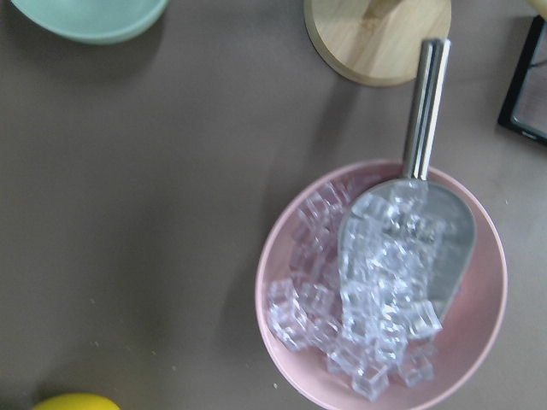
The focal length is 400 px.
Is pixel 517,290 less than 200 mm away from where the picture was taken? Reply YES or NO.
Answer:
NO.
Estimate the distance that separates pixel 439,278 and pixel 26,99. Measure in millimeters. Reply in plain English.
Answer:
Looks like 384 mm.
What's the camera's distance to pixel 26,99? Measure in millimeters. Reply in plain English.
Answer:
Around 346 mm.
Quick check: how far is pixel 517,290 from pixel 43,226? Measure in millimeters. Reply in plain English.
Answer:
About 480 mm apart.
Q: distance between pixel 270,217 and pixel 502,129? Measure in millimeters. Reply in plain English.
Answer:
Approximately 267 mm.
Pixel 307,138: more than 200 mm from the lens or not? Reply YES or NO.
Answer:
YES.
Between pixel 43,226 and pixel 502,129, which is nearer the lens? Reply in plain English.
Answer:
That would be pixel 43,226.
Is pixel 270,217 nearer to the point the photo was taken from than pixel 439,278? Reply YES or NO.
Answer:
NO.
